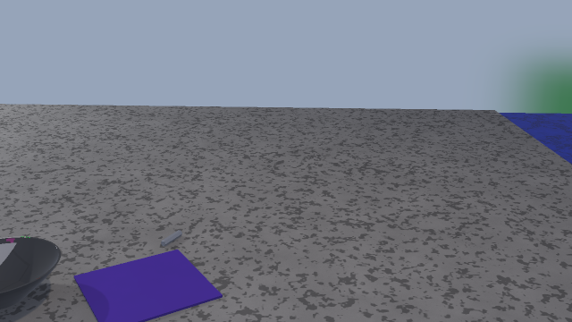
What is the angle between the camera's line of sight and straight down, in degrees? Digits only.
72
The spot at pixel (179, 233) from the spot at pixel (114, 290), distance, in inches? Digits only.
4.8
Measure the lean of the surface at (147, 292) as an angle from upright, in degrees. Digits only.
90
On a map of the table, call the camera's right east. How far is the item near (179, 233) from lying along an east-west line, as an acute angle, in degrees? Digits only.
64
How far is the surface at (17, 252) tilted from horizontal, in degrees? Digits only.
46
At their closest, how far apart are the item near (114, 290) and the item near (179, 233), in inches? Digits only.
0.6
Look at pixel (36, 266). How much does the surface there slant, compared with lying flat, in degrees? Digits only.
43
